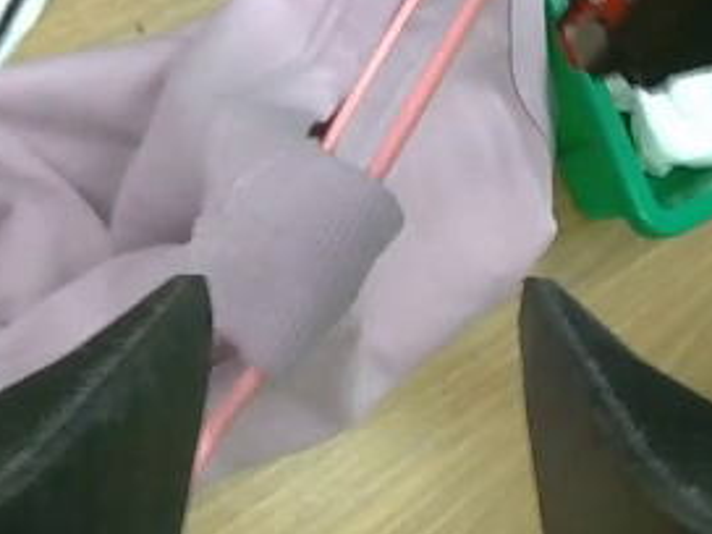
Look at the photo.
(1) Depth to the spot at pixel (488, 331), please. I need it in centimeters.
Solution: It's about 46.8 cm away.
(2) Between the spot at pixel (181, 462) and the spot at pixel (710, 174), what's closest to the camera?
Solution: Pretty sure it's the spot at pixel (181, 462).
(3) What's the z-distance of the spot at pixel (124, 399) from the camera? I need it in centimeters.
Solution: It's 10.2 cm away.
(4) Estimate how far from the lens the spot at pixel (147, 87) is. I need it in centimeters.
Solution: Somewhere near 38.5 cm.
